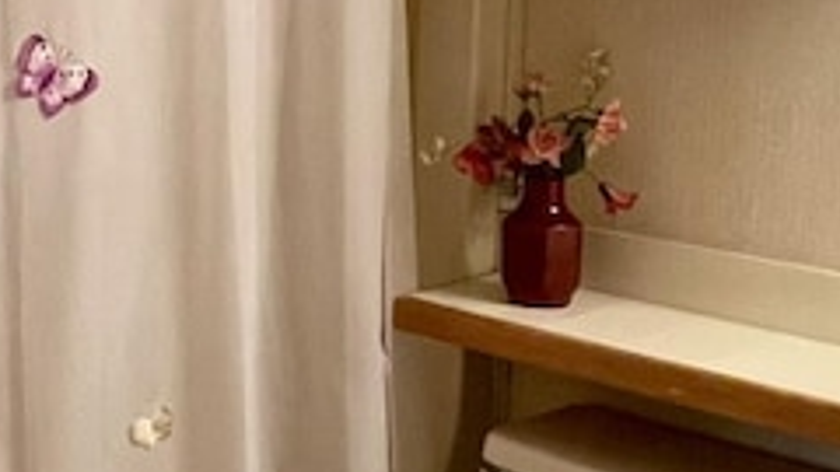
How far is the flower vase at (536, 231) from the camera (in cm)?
180.0
